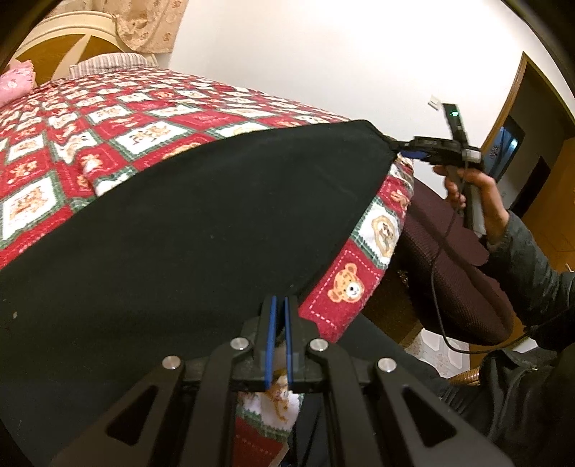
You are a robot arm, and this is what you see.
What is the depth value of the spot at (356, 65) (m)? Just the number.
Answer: 1.02
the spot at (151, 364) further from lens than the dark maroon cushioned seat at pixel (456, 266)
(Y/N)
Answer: N.
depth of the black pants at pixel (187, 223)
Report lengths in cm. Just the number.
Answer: 13
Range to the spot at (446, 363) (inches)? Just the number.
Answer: 37
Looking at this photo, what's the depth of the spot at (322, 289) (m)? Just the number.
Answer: 0.15
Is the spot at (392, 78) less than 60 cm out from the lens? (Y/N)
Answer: N.
